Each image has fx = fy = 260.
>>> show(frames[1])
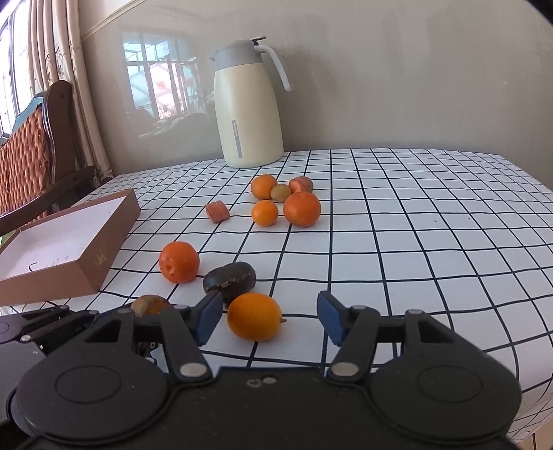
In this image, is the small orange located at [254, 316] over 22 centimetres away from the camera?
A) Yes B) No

B

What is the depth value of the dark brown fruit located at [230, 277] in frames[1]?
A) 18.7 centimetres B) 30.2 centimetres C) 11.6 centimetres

A

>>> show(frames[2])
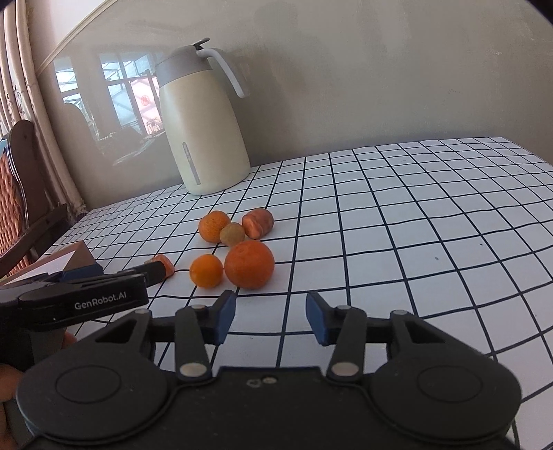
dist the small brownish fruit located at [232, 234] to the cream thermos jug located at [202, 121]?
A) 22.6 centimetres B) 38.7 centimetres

A

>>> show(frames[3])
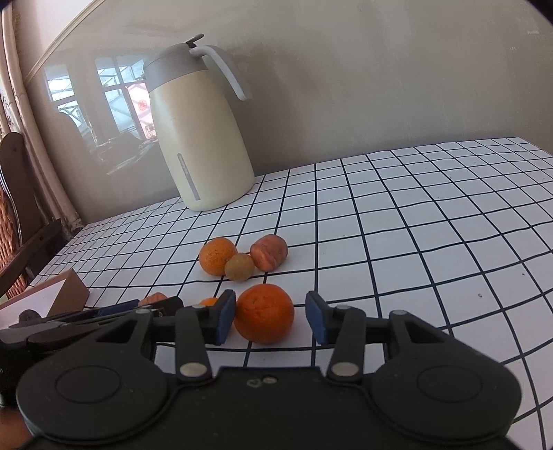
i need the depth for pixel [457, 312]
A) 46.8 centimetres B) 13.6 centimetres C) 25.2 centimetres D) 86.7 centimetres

B

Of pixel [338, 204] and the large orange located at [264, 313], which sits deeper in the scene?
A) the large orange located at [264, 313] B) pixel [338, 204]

B

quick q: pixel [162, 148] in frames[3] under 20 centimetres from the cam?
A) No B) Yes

A

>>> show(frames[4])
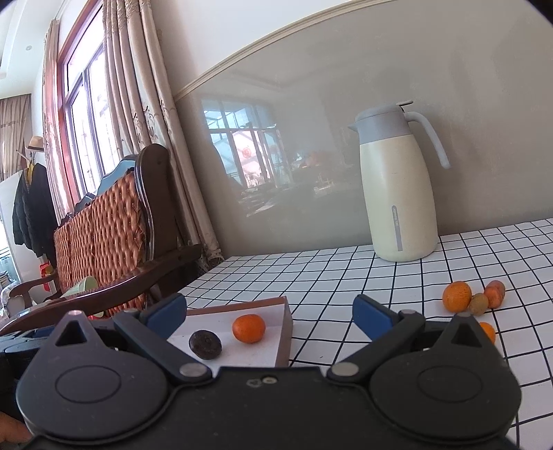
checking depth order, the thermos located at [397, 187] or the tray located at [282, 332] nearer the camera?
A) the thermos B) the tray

B

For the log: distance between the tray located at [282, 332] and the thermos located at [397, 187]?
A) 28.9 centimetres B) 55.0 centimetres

A

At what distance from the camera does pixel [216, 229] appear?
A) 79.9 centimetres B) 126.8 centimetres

A

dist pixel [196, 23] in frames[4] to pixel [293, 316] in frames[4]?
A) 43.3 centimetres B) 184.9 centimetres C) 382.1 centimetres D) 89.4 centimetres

D

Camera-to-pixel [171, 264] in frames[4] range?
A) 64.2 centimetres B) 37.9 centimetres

A

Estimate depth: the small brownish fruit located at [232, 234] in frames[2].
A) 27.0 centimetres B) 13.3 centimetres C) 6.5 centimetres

A

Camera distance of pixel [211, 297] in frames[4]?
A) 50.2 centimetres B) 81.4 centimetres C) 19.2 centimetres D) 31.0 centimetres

A

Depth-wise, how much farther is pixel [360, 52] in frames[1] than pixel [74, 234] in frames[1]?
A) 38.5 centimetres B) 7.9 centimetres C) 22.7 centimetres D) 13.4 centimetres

B

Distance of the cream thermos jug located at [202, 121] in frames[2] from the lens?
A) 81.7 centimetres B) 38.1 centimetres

B

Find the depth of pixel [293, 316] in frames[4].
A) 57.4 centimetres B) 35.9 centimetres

B

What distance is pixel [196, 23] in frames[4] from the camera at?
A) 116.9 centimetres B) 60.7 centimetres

B

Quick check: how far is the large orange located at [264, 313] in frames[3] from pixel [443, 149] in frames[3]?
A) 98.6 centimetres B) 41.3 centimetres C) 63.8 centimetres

B

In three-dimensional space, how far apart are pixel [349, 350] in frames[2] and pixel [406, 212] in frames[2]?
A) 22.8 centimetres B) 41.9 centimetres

A

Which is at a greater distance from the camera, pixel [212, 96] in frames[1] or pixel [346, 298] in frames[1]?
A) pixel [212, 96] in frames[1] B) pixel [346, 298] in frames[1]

A

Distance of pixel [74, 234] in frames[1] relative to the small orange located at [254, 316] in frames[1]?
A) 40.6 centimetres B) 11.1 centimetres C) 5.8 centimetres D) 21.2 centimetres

A

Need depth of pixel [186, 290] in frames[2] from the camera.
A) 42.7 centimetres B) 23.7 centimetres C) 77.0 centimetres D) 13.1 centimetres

B

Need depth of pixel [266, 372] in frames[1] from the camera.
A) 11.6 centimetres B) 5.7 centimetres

B

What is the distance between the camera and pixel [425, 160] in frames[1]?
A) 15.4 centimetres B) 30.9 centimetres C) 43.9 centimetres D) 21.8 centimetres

C

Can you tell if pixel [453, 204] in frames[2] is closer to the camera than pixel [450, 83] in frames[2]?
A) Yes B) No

A

